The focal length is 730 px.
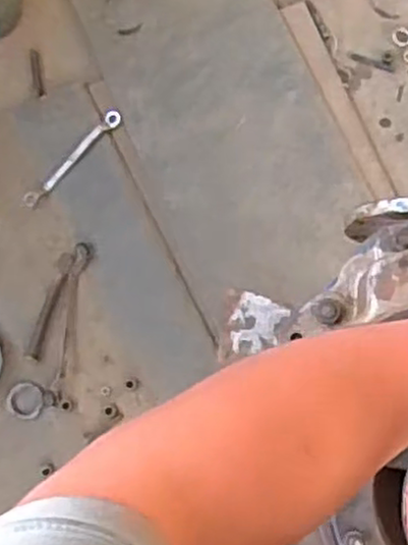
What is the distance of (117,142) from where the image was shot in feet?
4.988

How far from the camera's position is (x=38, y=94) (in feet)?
5.171

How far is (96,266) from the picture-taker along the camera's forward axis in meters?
1.443

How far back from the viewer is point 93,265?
4.736 feet

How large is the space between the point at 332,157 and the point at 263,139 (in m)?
0.143

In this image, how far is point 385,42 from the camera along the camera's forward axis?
152.0 cm

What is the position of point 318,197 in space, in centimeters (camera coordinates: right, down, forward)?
(23.1, -14.7, 145.3)

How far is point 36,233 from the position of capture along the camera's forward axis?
1479 millimetres

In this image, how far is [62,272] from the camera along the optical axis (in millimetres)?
1429

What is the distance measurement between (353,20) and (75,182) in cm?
66.3

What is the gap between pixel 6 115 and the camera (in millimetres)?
1565

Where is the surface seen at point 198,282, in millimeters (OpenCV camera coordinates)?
(-8, 23, 1418)

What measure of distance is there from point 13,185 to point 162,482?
131.3cm

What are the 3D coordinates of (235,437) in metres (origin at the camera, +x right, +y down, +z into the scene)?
(0.013, 0.068, 0.296)

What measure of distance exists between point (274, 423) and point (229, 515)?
43mm

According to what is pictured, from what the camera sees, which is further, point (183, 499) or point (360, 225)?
point (360, 225)

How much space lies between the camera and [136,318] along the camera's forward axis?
56.11 inches

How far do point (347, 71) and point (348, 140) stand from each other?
0.151 meters

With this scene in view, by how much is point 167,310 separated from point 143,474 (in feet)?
3.767
